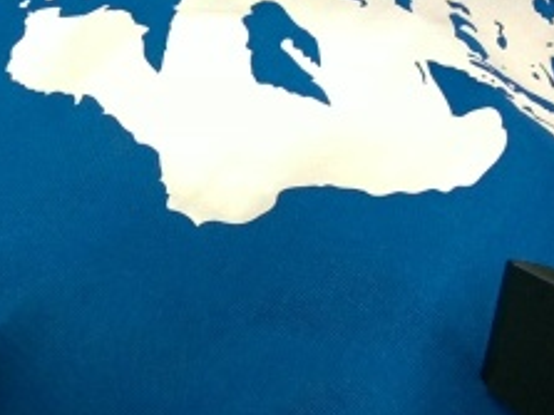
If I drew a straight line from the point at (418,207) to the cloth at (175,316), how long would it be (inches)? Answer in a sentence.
The direct distance between the point at (418,207) and the cloth at (175,316) works out to 2.2 inches.
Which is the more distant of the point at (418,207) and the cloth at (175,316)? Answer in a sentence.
Of the point at (418,207) and the cloth at (175,316), the more distant from the viewpoint is the point at (418,207).
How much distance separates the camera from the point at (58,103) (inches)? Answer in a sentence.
The distance between the camera and the point at (58,103) comes out to 4.6 inches.
